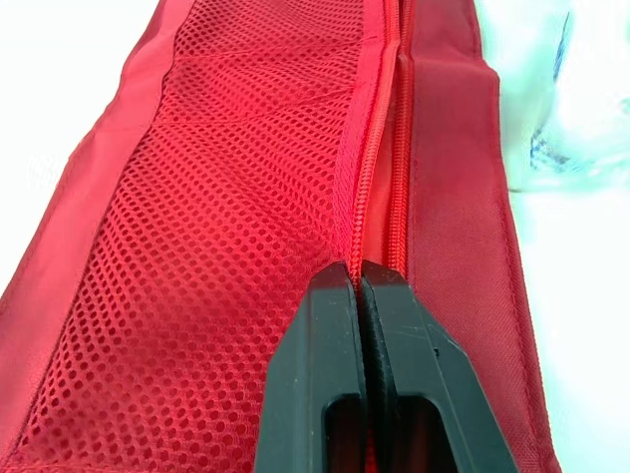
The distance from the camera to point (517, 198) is 0.13 metres.
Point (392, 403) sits 0.06 metres from the camera.
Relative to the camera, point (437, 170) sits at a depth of 0.12 metres.
